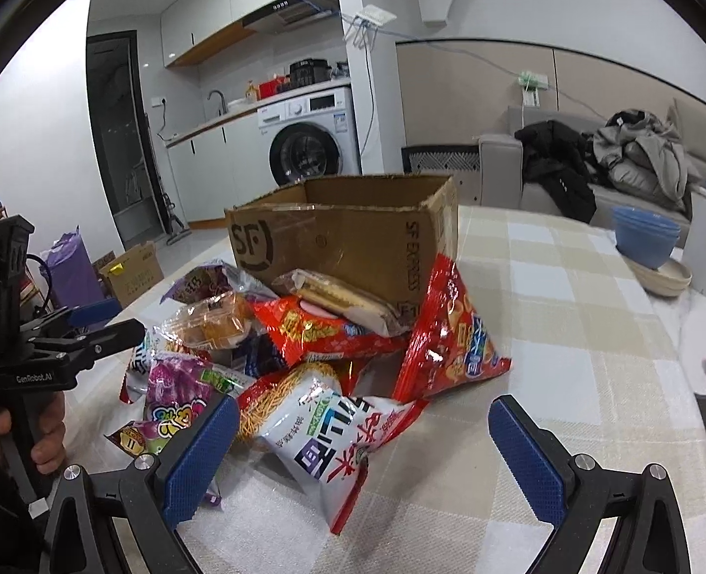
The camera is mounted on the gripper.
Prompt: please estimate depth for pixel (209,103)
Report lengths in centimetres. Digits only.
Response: 228

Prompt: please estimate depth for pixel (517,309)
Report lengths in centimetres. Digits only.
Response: 26

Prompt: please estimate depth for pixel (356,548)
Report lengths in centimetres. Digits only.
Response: 11

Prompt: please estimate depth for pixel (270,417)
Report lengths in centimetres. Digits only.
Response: 14

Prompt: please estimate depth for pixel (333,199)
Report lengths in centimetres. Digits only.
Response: 38

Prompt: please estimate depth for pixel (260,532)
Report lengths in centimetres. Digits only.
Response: 12

